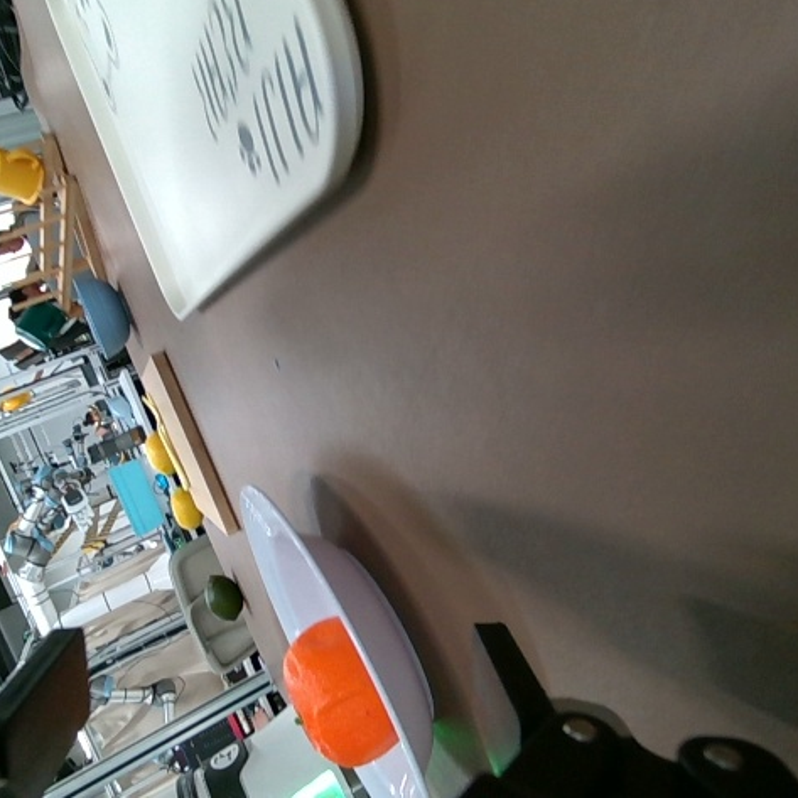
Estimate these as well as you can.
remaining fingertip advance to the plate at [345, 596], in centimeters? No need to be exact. Approx. 12 centimeters
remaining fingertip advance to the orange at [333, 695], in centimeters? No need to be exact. Approx. 15 centimeters
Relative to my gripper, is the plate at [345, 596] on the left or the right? Right
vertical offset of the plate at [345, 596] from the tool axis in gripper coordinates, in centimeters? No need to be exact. 4 centimeters down
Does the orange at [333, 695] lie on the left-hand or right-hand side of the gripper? Right
